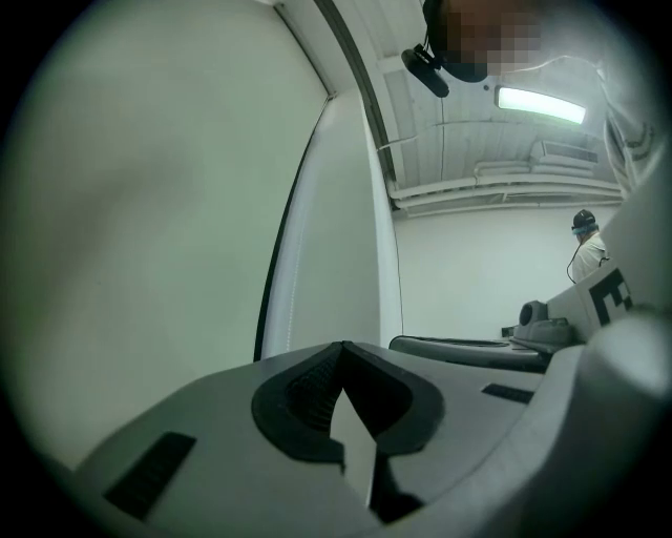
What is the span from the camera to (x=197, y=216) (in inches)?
6.81

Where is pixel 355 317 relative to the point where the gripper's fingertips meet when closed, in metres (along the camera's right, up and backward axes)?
(0.019, -0.023, -0.123)

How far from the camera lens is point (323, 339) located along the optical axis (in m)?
0.241

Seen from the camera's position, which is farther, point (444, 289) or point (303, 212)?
point (444, 289)

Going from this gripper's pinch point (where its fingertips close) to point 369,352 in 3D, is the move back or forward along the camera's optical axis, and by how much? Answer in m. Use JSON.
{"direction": "back", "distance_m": 0.022}

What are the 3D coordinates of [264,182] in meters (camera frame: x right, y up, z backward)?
(-0.155, 0.180, -0.295)

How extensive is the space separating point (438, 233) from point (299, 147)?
5.937ft

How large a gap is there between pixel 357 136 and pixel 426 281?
1542 millimetres

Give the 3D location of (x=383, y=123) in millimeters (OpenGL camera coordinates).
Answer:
(392, 1220, -1041)

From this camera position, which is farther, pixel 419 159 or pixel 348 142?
pixel 419 159

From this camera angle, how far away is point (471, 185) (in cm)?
122.7

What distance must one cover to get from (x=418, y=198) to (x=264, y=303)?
1890mm

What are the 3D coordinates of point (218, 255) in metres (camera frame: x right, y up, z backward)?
(-0.176, 0.017, -0.203)

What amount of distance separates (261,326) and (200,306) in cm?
12.8

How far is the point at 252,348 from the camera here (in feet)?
0.775

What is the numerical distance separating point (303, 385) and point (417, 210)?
215.3cm

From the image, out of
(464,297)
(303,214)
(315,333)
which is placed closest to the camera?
(315,333)

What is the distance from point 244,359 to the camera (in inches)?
8.50

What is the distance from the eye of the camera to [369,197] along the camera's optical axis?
1.007ft

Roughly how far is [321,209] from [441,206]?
1952 millimetres

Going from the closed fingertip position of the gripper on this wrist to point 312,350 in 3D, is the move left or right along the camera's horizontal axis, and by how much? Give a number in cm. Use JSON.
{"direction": "left", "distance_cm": 2.4}

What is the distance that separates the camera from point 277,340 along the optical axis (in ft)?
0.919

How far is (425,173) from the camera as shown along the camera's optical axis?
1.621 meters

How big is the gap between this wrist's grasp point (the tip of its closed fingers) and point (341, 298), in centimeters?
14.4

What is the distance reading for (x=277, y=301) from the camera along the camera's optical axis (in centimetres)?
31.5

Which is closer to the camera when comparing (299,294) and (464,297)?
(299,294)

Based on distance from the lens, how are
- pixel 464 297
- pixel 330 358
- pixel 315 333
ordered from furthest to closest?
pixel 464 297, pixel 315 333, pixel 330 358
